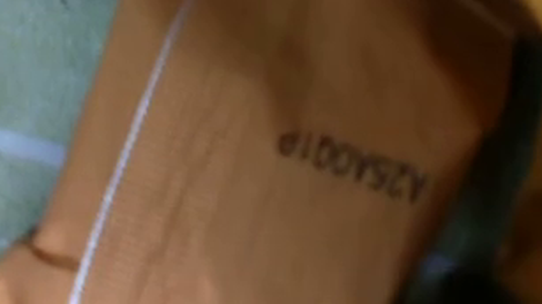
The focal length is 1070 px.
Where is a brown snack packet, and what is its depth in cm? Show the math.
Location: (295, 99)
Endpoints: (73, 146), (405, 278)
Span in pixels = √((405 - 73)² + (278 - 146)²) = 357 px
Actual span ≈ 4.0 cm
Distance from the camera = focal length × actual span / span in pixels = 1070 × 4.0 / 357 = 12.0 cm
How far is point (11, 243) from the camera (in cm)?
13.7
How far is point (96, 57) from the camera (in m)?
0.139
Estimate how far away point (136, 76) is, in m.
0.123
